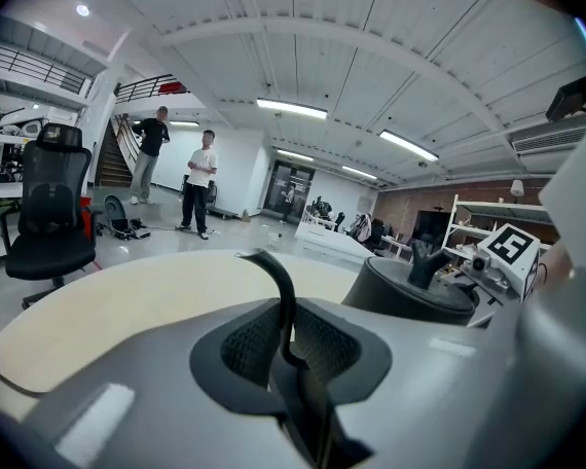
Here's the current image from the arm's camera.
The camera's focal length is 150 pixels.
In camera coordinates, pixel column 280, row 164 has a depth of 4.9 m.
Pixel column 247, row 91 has a depth from the camera of 2.3 m.
Pixel column 408, row 164 appears at a camera distance of 3.5 m.
The distance from pixel column 329, row 176 to pixel column 280, row 164 is 1.7 m.
In camera coordinates, pixel column 329, row 176 has a depth of 4.9 m.
From the viewpoint of this photo, pixel column 303, row 120 is 3.2 m away.
In camera coordinates, pixel column 372, row 125 has a depth of 2.6 m.
The distance from pixel column 372, row 125 to pixel column 247, row 91 is 2.7 m.
